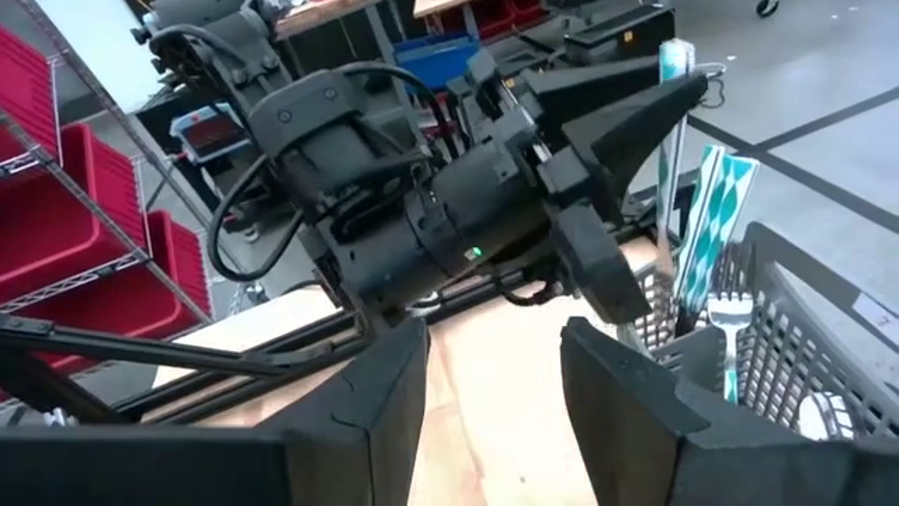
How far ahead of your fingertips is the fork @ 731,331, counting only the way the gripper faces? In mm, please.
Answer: about 191 millimetres
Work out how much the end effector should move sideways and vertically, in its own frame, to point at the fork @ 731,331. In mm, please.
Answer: right: 190 millimetres, down: 110 millimetres
